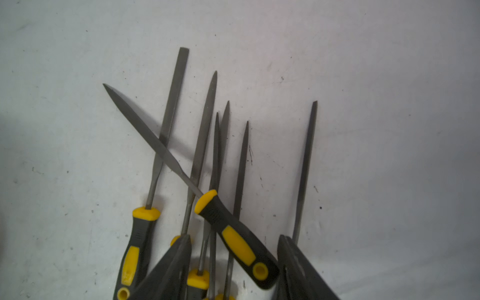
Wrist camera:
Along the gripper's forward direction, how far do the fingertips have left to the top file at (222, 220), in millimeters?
Approximately 7 mm.

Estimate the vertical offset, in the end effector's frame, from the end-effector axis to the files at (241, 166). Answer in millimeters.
20 mm up.

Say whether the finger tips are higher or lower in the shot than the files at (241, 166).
Lower.

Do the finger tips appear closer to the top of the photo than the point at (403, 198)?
No.

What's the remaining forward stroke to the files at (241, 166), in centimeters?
Approximately 4.7 cm.

